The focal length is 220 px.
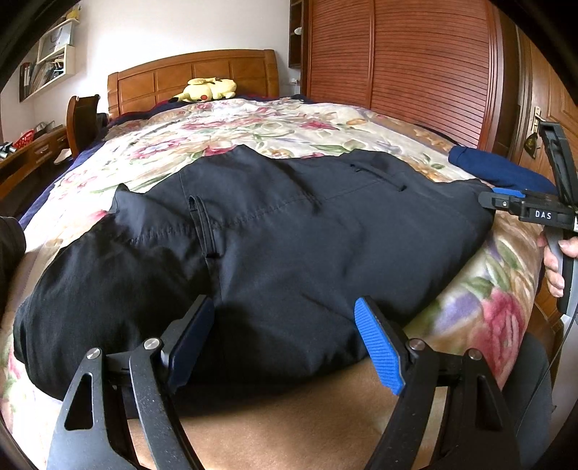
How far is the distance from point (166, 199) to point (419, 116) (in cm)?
101.4

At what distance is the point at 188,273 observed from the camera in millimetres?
139

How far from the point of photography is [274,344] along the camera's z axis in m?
0.108

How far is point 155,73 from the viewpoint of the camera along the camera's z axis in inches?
41.87

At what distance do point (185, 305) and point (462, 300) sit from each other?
0.197 meters

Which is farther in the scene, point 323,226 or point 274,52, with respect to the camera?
point 274,52

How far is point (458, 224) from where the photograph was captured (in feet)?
0.506

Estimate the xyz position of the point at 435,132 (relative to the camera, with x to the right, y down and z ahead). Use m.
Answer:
(0.593, -0.433, 0.630)

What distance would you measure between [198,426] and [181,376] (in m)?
0.045

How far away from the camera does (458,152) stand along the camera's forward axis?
1.433ft

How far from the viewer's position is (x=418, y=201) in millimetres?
189

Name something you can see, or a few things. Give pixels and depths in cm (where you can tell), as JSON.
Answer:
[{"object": "wooden headboard", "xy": [191, 72], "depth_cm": 118.6}, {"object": "yellow plush toy", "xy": [206, 89], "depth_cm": 116.4}, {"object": "floral blanket", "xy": [253, 122]}]

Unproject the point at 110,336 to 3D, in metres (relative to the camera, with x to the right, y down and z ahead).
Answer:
(-0.096, 0.052, 0.088)

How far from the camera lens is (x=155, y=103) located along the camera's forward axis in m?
1.190

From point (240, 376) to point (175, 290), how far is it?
0.217 feet

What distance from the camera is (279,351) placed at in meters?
0.106

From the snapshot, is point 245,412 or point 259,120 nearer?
point 245,412

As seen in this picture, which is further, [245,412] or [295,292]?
[295,292]
